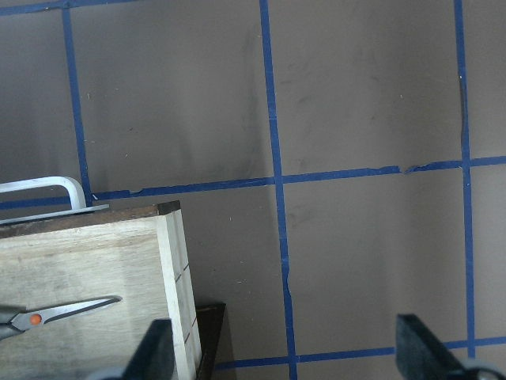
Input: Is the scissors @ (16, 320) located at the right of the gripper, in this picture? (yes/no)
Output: No.
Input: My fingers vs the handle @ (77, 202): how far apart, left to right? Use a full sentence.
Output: In the left-right direction, the handle @ (77, 202) is displaced from the claw by 16.5 cm to the left.
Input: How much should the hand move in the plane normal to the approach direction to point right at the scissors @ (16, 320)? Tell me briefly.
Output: It's 23.9 cm to the left and 8.4 cm down.
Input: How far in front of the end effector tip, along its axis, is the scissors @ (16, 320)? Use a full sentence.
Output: Along the gripper's pointing direction, the scissors @ (16, 320) lies ahead of the fingertips by 17.6 cm.
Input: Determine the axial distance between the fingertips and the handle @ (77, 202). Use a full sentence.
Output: Looking down the gripper's axis, the fingertips are behind the handle @ (77, 202) by 15.7 cm.
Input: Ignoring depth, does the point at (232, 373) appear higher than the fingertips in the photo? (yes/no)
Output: No.
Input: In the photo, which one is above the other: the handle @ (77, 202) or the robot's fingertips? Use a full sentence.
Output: The handle @ (77, 202) appears above the robot's fingertips in the photo.
